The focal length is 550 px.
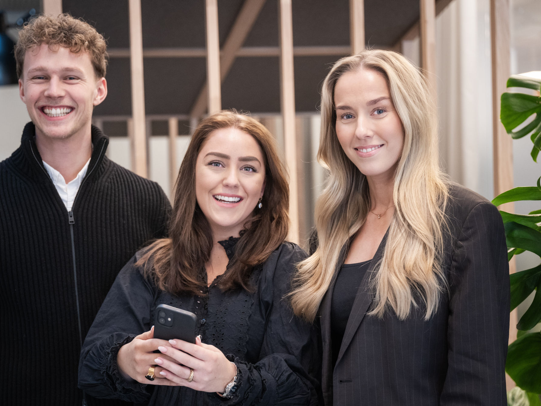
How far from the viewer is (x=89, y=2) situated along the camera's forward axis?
8.04 feet

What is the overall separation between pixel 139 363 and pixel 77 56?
1.05 metres

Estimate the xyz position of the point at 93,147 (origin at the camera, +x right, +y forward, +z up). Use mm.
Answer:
(-625, 1920, 195)

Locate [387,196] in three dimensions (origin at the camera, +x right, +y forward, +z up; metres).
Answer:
(0.34, 1.58, 0.02)

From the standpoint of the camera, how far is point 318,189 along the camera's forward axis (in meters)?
4.86

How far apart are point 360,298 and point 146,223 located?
87cm

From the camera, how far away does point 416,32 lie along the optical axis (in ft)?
10.5

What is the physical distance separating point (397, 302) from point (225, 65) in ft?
8.32

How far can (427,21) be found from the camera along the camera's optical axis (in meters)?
2.48

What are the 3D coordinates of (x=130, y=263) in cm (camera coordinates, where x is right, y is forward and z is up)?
(-44, 172, -19)

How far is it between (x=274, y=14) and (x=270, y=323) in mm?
1862

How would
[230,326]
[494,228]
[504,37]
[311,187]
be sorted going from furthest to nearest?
[311,187], [504,37], [230,326], [494,228]

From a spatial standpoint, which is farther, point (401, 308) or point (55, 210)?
point (55, 210)

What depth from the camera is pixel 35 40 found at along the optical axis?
1.79 m

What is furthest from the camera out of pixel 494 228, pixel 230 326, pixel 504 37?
pixel 504 37

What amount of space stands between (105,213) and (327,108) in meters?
0.83

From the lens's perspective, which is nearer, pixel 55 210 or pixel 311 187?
pixel 55 210

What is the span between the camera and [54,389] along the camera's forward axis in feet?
5.67

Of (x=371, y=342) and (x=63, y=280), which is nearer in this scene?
(x=371, y=342)

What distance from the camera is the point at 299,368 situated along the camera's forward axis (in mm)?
1470

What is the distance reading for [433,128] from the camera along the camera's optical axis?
1.47m

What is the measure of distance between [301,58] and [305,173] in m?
1.67

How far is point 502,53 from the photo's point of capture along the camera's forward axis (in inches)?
100
